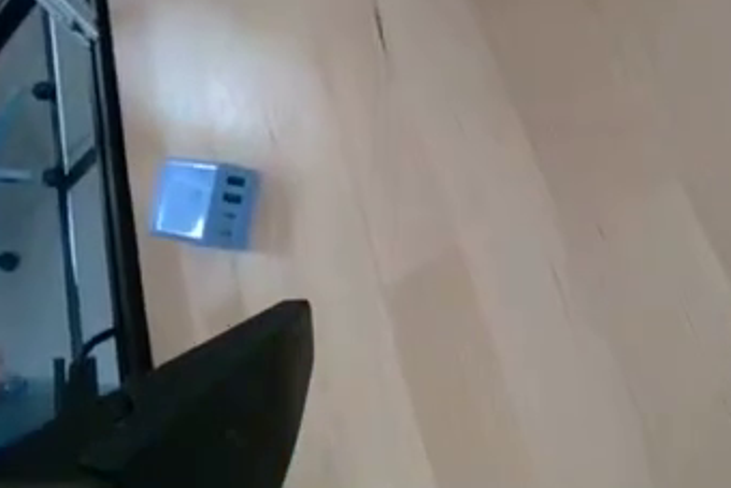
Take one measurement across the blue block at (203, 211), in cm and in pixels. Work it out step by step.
Physical size ≈ 4.3 cm
Edges: (198, 243), (212, 163)
Size in the image = √((212 − 198)² + (243 − 163)²) = 81 px
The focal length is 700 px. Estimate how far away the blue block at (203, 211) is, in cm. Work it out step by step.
Depth = focal length × physical size / size in the image = 700 × 4.3 / 81 = 37.2 cm
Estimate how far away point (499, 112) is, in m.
0.295
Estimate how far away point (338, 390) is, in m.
0.324
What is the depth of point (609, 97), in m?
0.265
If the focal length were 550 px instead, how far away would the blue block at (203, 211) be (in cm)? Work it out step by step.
Depth = focal length × physical size / size in the image = 550 × 4.3 / 81 = 29.2 cm
